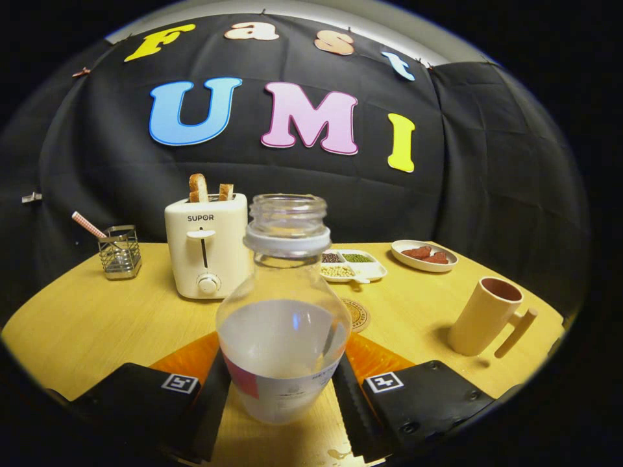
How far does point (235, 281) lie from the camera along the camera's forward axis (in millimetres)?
293

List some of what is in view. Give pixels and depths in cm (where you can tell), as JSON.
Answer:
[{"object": "white toaster", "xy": [205, 249], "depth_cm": 25.6}, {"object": "round wooden table", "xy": [98, 325]}, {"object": "clear glass bottle", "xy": [284, 337]}, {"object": "divided dish", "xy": [355, 264], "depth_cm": 46.2}, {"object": "wire holder", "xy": [119, 253]}, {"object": "round patterned coaster", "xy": [357, 315], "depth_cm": 29.0}]

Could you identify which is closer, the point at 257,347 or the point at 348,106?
the point at 257,347

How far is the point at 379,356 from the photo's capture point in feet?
0.32

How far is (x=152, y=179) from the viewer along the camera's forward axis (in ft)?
1.61

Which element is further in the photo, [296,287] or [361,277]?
[361,277]

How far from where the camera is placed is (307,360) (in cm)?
7.3

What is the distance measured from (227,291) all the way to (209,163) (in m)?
0.47

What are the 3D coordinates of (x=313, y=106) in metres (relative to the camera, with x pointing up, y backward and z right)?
(0.514, -0.621, 0.022)

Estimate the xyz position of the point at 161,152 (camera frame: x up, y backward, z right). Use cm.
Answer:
(29.2, -48.3, -44.1)

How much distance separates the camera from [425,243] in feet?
2.04

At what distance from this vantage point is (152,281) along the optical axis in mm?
309

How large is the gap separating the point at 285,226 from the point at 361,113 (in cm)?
85.3

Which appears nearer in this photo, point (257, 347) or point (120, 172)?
point (257, 347)

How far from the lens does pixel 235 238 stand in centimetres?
27.4

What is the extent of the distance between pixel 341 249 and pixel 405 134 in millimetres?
707

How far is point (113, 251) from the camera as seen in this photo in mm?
274

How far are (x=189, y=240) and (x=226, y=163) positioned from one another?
0.42 metres
